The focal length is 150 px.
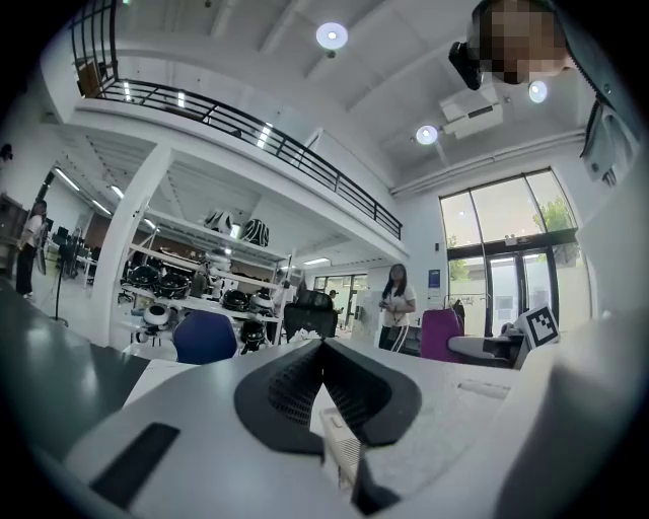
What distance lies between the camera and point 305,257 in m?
4.86

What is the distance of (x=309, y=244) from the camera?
14.194ft

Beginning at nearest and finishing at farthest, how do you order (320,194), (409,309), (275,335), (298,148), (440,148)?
(409,309), (275,335), (320,194), (298,148), (440,148)

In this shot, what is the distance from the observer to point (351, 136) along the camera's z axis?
340.7 centimetres

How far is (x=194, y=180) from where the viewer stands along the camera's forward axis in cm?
210.4

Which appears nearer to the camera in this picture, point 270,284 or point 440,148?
point 270,284

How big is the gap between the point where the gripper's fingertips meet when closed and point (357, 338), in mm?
4436

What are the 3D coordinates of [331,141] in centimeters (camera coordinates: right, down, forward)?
(21.9, -294.7, 318.7)

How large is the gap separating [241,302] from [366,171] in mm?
4249

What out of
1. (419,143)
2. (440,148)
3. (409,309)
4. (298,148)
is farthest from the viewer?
(419,143)

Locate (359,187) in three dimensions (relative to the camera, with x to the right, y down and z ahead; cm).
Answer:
(84.1, -169.0, 321.1)

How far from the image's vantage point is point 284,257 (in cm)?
205.2

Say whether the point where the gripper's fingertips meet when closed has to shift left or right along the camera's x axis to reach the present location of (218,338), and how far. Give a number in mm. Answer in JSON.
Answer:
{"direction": "left", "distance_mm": 729}

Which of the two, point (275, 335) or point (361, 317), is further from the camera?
point (361, 317)

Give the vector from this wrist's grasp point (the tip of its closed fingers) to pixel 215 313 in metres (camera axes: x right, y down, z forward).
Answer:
(-0.801, 0.334, 0.871)

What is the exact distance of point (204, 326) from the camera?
86.8 centimetres

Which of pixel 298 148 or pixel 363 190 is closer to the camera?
pixel 298 148

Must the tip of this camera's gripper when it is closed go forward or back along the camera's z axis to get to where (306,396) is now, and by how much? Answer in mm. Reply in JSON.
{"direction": "back", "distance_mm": 31}

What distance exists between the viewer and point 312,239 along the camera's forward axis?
3951mm

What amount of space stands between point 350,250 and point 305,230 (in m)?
1.46

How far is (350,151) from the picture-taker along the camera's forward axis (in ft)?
11.38

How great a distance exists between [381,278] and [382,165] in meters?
3.45

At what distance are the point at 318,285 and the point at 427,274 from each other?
3768 mm

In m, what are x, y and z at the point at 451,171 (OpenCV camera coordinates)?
(3.428, -2.389, 3.003)

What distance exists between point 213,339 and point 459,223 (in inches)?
200.25

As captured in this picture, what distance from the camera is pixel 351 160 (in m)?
3.50

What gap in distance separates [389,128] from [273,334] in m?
5.51
